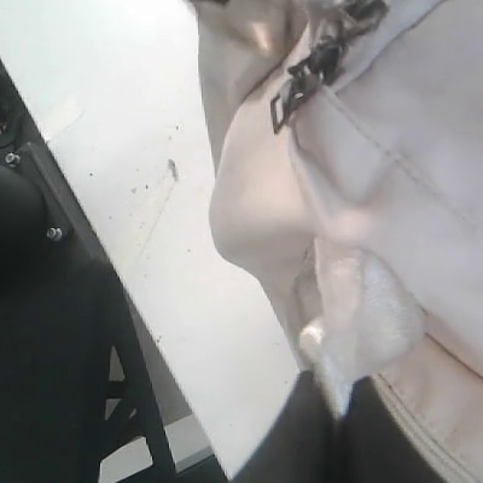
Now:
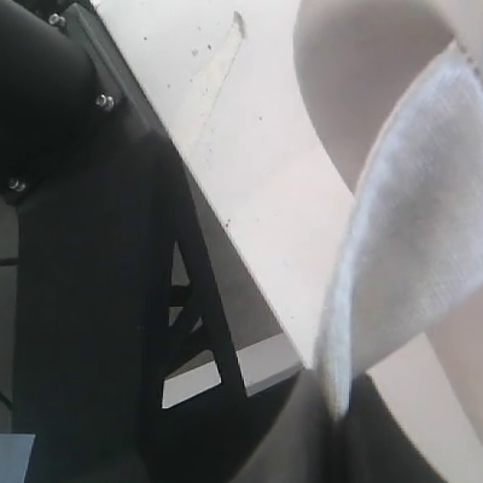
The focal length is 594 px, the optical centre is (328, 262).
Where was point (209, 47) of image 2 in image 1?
[146, 187]
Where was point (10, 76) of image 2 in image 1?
out of view
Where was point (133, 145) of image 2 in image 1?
[78, 270]
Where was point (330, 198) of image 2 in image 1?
[244, 321]
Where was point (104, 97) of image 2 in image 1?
[54, 229]
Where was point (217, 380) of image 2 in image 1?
[149, 462]
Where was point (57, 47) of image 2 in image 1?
[14, 191]
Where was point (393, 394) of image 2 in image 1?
out of view
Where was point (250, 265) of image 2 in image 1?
[178, 376]
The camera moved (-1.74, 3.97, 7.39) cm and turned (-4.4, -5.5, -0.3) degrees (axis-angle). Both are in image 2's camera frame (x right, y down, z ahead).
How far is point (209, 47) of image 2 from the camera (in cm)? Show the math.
Same point in image 1: (146, 187)
Lens distortion: small
Corrected for the turn = (146, 187) rotated by (4.4, 5.5, 0.3) degrees = (205, 142)
Shift in y = 142 - 47 = 95 px
Pixels from centre = 142 - 262 = -120 px
Depth = (focal length · move down - pixels from centre · move ahead) / shift = (594 · 3.97 - (-120) · 7.39) / 95 = (2358.18 - (-886.8)) / 95 = 3244.98 / 95 = 34.2 cm
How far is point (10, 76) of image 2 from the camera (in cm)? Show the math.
Same point in image 1: out of view, so can't triangulate
Depth ≈ 30.2 cm
